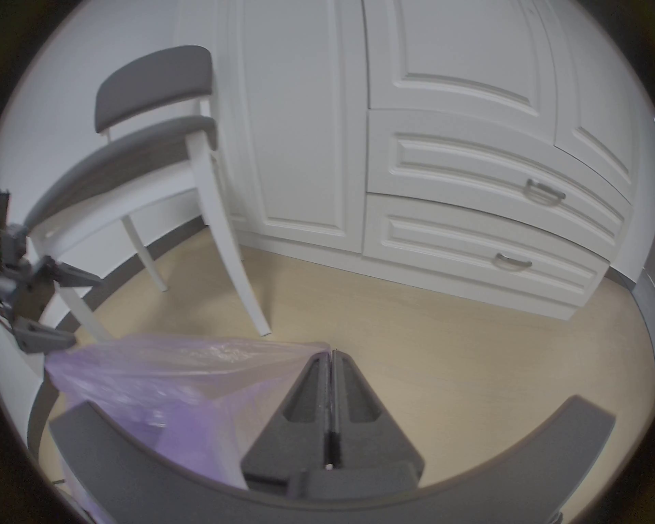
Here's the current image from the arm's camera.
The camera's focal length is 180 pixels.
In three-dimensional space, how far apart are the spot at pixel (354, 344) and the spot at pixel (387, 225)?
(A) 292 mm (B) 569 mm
A
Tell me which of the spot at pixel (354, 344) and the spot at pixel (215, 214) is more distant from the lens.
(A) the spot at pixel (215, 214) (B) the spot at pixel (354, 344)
B
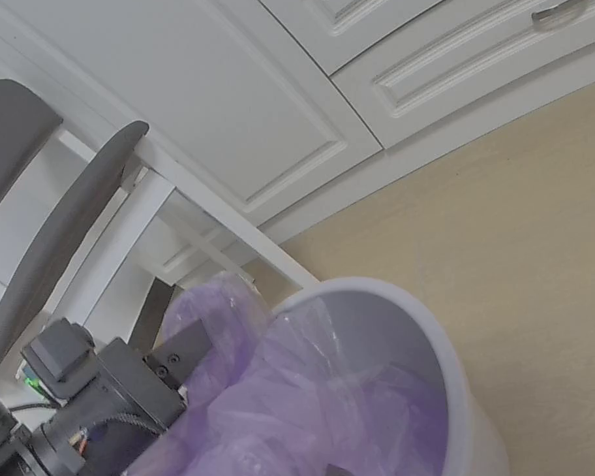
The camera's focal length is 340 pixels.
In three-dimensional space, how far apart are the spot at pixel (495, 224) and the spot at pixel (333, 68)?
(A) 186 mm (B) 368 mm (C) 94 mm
B
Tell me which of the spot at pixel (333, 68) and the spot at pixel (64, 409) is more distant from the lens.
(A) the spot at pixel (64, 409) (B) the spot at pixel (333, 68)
B
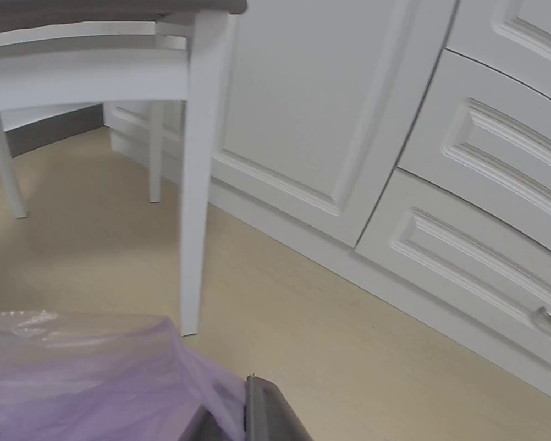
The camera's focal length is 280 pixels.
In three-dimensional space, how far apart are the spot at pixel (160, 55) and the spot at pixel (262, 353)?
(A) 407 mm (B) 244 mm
A
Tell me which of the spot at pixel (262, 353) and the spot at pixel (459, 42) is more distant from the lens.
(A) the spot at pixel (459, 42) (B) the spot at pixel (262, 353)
B
